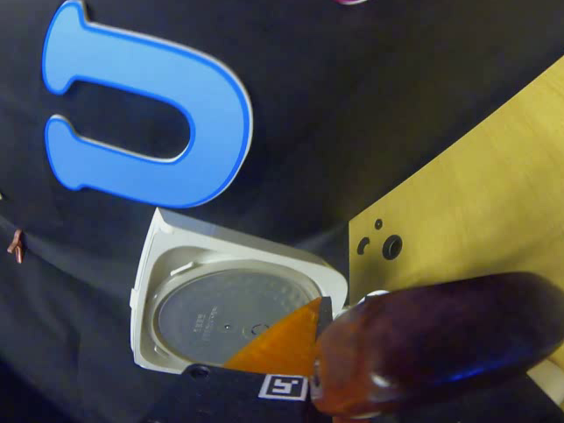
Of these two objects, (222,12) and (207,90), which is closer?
(222,12)

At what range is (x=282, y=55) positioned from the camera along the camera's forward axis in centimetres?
23.4

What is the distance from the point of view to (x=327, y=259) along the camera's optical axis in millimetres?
650

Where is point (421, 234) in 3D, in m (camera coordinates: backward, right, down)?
(-0.469, 0.252, 0.053)

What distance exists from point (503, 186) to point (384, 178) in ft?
0.695

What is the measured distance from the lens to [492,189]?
0.352 meters

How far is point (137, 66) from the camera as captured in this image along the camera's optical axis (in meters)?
0.221

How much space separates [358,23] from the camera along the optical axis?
20.2 centimetres

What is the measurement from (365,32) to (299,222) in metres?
0.410

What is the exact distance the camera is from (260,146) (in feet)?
1.138

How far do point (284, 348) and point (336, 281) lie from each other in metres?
0.182

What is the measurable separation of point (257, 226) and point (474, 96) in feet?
1.456

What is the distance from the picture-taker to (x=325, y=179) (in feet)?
1.447

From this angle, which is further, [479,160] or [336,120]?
[479,160]

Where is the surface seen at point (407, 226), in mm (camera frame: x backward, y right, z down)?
(-506, 241, 37)

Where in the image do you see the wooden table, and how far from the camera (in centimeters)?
(546,119), 26.5 centimeters

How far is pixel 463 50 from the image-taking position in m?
0.226

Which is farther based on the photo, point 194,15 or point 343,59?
point 343,59
